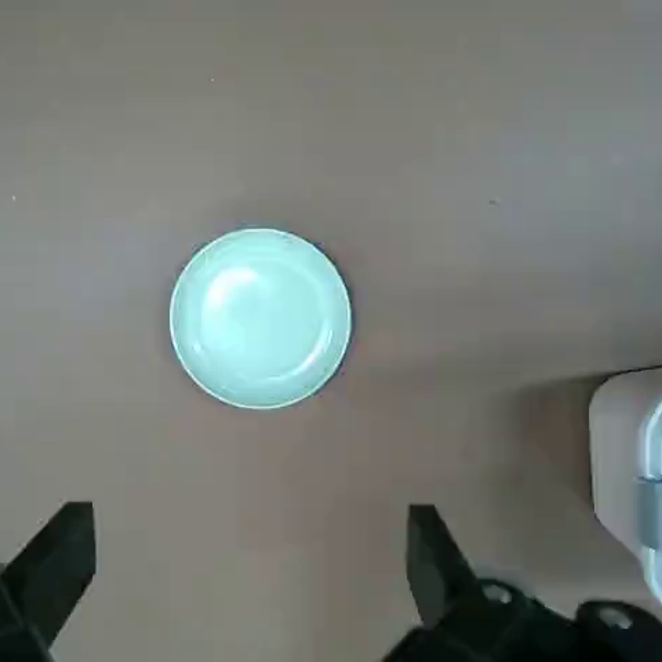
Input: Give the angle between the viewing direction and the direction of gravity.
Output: 7 degrees
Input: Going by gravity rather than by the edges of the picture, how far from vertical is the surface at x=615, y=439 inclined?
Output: 10 degrees
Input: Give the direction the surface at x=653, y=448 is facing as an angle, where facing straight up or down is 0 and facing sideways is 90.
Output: 46 degrees
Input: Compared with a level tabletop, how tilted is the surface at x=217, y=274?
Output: 10 degrees
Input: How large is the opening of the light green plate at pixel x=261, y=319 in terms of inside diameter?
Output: 18.0 cm
